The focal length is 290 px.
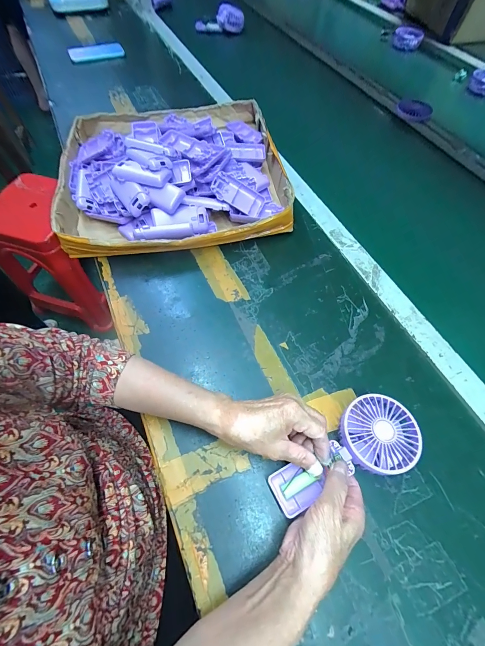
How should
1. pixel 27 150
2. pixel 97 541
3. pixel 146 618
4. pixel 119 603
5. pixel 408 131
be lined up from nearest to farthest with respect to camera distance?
pixel 97 541
pixel 119 603
pixel 146 618
pixel 408 131
pixel 27 150

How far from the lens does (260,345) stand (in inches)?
16.97

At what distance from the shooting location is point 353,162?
1039mm

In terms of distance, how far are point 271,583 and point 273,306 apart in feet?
1.09

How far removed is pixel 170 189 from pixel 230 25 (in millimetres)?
1062

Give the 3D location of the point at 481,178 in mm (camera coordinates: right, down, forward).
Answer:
(550, -334, 669)

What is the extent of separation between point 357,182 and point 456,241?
1.368ft

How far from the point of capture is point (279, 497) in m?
0.32

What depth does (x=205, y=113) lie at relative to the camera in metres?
0.68

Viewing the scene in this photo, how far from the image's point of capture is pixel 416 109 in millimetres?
748

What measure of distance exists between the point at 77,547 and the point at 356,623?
0.28 meters

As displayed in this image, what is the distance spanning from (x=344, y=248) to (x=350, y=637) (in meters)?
0.51

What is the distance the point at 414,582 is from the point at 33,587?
1.149 feet

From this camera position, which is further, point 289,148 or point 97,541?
point 289,148

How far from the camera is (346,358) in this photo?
1.393 feet

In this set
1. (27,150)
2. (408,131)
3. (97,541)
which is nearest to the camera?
(97,541)

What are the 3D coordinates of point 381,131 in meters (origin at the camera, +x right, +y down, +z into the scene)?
(0.434, -0.599, 0.911)

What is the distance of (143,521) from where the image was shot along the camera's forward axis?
35.7 centimetres

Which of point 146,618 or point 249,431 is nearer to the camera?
point 249,431

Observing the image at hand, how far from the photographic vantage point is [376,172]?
0.94m

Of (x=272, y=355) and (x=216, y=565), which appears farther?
(x=272, y=355)

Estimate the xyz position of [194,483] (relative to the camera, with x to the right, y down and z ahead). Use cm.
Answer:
(-5.6, 18.8, 34.1)

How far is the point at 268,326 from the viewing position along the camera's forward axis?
0.45 metres
